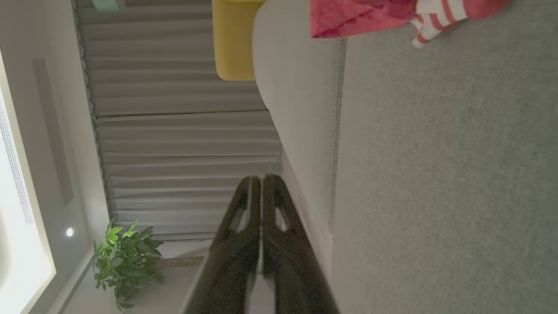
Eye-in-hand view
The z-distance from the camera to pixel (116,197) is 13.2ft.
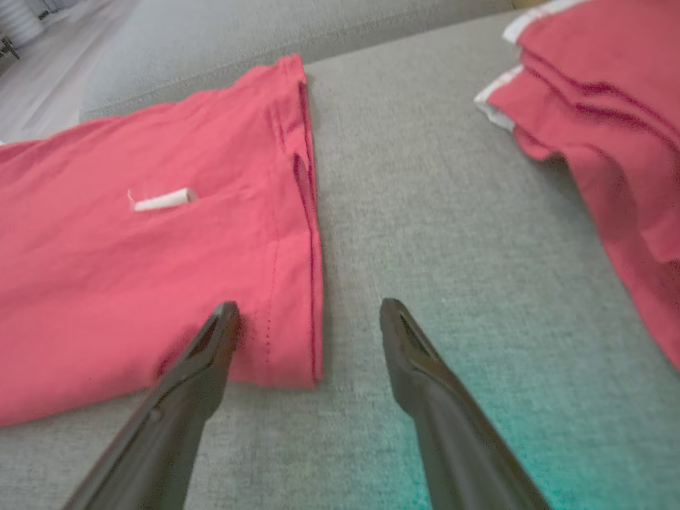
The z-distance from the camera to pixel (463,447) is 0.2ft.
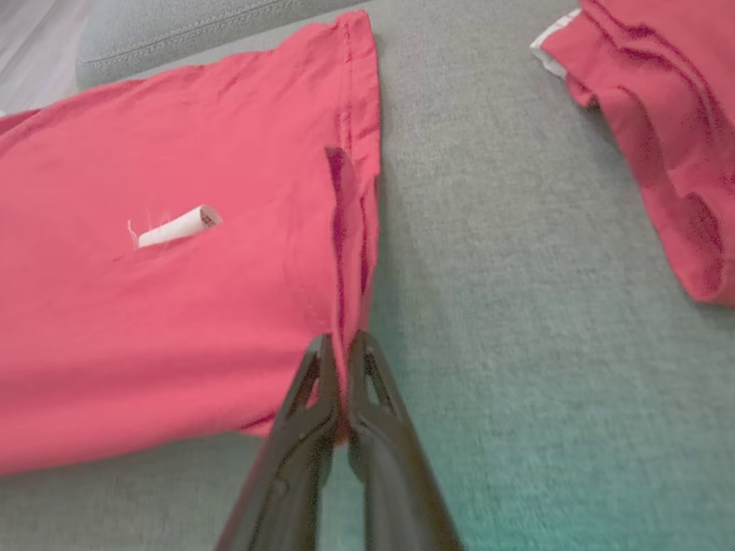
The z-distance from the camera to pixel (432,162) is 0.6ft.
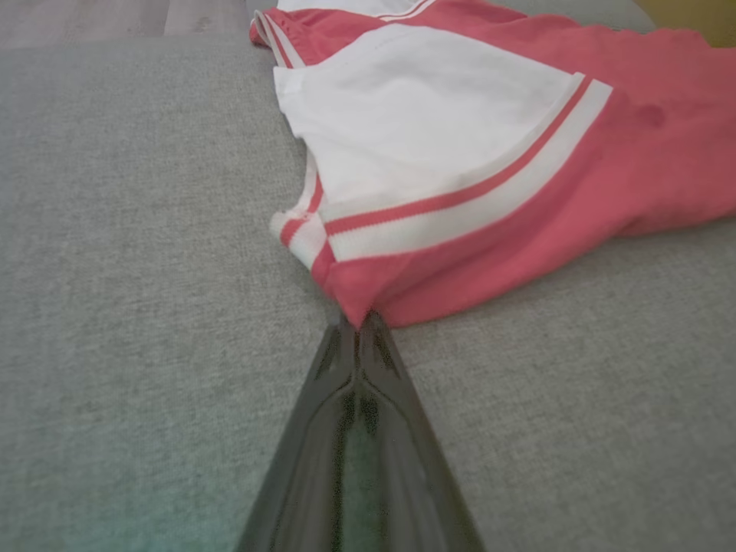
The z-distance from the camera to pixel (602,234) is 0.4ft.
